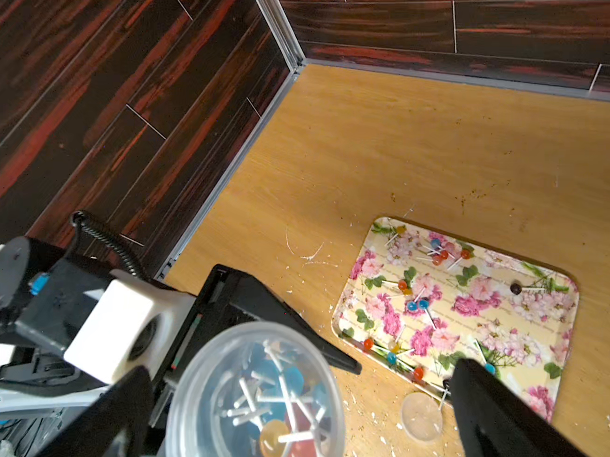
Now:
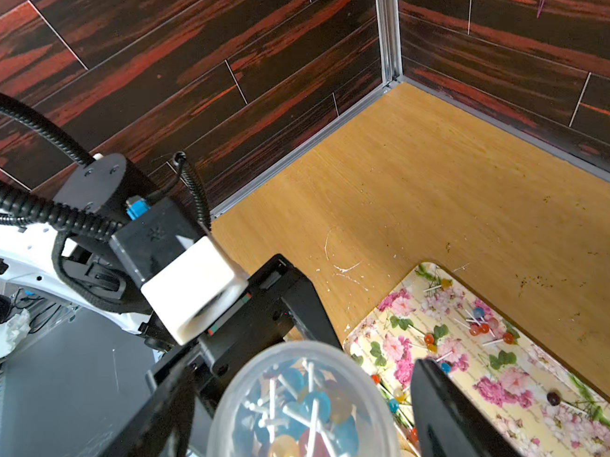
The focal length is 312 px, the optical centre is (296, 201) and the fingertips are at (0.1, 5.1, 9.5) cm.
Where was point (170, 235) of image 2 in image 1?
[77, 294]
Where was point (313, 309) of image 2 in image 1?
[262, 300]
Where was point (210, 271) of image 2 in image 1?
[130, 310]
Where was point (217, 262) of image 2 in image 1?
[134, 297]
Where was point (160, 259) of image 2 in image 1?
[74, 321]
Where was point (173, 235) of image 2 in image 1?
[81, 293]
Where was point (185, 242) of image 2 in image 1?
[95, 294]
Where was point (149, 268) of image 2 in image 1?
[65, 334]
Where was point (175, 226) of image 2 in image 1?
[80, 284]
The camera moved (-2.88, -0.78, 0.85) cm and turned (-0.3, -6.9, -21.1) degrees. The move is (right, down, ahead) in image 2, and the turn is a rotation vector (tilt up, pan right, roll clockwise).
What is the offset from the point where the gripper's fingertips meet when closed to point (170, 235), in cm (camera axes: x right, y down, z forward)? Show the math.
In image 1: (77, 294)
Lens distortion: small
Without the rotation = (77, 294) rotated by (0.3, 6.9, 21.1) degrees = (112, 213)
Parallax in x = 112 − 170 = -58 px
Pixels from centre = 112 − 296 = -184 px
Depth = (focal length × move right − pixels from centre × move ahead) ÷ parallax = (312 × (-2.88) − (-184) × 0.85) ÷ (-58) = (-898.56 − (-156.4)) ÷ (-58) = -742.16 ÷ (-58) = 12.8 cm
Right of the camera = (x − centre x) × depth ÷ focal length = (170 − 296) × 12.8 ÷ 312 = -5.2 cm
Down from the camera = (y − centre y) × depth ÷ focal length = (235 − 201) × 12.8 ÷ 312 = 1.4 cm
Offset = (right, down, depth) − fingertips = (-5.2, 1.4, 12.8) − (0.1, 5.1, 9.5) = (-5.3, -3.7, 3.3) cm
Would the fingertips close on that exact spot? no
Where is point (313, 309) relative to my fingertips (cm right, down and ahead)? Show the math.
In image 1: (262, 300)
Lens distortion: small
Without the rotation = (262, 300) rotated by (0.3, 6.9, 21.1) degrees = (266, 285)
Parallax in x = 266 − 313 = -47 px
Pixels from centre = 266 − 296 = -30 px
Depth = (focal length × move right − pixels from centre × move ahead) ÷ parallax = (312 × (-2.88) − (-30) × 0.85) ÷ (-47) = (-898.56 − (-25.5)) ÷ (-47) = -873.06 ÷ (-47) = 18.6 cm
Right of the camera ≈ 1.0 cm
Down from the camera ≈ 6.0 cm
Offset = (right, down, depth) − fingertips = (1.0, 6.0, 18.6) − (0.1, 5.1, 9.5) = (0.9, 0.9, 9.1) cm
Would the fingertips close on that exact spot? no
